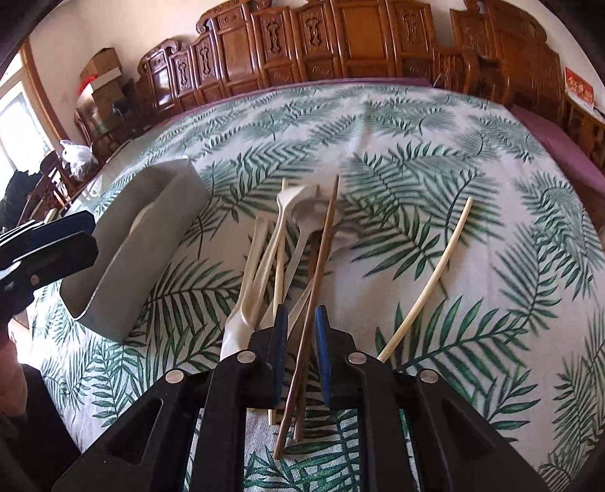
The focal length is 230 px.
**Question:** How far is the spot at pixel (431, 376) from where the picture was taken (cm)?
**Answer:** 6.5

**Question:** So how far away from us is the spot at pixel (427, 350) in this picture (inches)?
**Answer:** 4.6

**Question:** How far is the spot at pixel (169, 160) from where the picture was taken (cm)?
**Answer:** 24.0

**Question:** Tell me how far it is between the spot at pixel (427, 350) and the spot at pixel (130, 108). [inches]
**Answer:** 86.4

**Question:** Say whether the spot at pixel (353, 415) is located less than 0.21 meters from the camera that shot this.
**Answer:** Yes.

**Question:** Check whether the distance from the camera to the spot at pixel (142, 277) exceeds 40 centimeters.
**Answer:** No.

